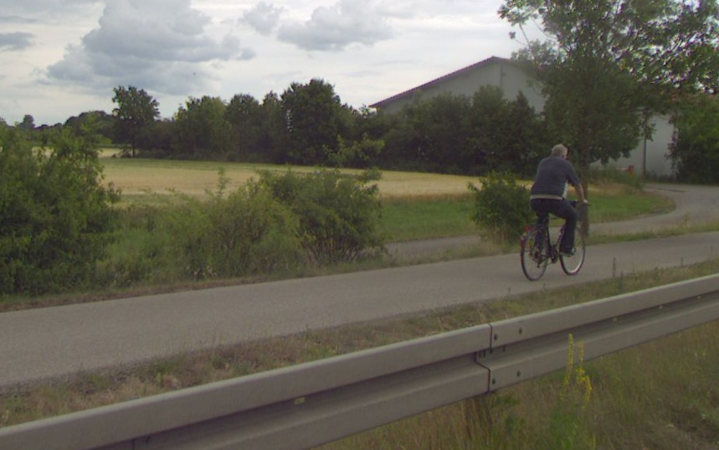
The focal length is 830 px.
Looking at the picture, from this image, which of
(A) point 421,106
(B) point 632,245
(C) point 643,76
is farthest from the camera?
(A) point 421,106

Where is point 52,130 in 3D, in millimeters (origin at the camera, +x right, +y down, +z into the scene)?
(-3729, -1092, 9639)

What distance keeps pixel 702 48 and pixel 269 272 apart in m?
13.4

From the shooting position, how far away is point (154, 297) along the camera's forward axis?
9.02m

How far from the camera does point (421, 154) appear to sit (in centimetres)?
6825

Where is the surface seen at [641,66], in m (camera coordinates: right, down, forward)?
(6.73, -3.75, 21.72)

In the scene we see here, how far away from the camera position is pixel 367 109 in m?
70.3

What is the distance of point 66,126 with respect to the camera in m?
9.87

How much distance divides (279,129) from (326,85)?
5602mm

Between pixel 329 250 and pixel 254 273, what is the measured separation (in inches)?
108

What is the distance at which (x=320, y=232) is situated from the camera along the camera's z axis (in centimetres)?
1380

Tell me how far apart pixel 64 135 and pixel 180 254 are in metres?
3.29

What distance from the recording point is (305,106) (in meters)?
73.5

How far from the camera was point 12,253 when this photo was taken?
30.4 ft

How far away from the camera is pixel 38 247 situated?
925 cm

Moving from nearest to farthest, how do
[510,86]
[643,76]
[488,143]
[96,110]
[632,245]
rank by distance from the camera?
[96,110] < [632,245] < [643,76] < [488,143] < [510,86]

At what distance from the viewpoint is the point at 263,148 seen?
78.0 metres

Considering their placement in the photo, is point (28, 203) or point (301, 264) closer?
point (28, 203)

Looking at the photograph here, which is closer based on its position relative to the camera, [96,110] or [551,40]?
[96,110]

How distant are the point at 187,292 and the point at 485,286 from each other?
3.83 m

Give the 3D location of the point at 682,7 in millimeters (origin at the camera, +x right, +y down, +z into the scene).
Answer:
(6972, -4637, 19686)

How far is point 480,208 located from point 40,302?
1224 cm
